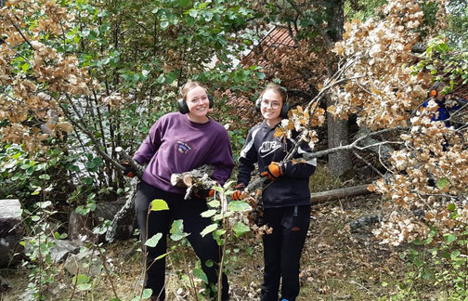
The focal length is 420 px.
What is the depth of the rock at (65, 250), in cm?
485.5
